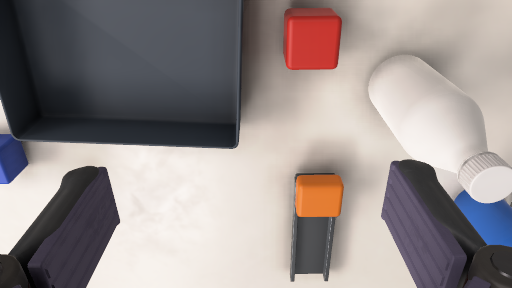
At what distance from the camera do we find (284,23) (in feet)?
1.26

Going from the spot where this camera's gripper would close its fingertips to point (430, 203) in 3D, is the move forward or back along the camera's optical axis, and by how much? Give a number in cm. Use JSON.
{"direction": "back", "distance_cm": 2.8}

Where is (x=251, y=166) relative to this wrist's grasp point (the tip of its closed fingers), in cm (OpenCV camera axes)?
(-0.4, 1.2, 35.3)

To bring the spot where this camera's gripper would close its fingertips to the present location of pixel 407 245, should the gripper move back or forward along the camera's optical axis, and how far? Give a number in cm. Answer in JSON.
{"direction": "back", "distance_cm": 2.0}

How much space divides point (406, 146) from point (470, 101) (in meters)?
0.06

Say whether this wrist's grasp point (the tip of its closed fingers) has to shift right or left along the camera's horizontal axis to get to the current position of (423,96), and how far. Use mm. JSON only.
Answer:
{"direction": "right", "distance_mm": 146}

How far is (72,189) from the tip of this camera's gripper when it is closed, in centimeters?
5.7

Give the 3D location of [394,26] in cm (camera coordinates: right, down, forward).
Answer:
(14.7, -12.5, 40.2)

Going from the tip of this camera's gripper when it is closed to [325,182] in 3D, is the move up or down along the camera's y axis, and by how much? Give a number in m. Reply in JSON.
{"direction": "down", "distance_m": 0.029}

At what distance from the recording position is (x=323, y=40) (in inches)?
14.08

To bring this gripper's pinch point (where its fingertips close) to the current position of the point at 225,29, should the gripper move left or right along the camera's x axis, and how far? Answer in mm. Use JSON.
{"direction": "left", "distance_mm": 30}

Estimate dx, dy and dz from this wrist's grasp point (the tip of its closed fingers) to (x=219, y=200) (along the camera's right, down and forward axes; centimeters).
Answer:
(-4.7, 6.0, 38.0)

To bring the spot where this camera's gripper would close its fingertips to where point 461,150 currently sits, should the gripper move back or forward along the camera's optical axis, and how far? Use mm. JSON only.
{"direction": "forward", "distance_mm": 147}

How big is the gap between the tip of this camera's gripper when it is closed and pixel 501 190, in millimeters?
213

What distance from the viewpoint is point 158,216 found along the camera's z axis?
0.53 metres

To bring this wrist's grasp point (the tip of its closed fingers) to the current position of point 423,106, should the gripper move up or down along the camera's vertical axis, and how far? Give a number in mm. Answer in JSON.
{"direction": "up", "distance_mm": 48}

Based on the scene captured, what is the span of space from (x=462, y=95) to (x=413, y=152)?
0.06 meters

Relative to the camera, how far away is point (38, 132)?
414 millimetres

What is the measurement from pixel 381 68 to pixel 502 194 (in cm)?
19.1

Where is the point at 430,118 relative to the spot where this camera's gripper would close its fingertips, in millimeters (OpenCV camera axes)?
(144, -37, 173)
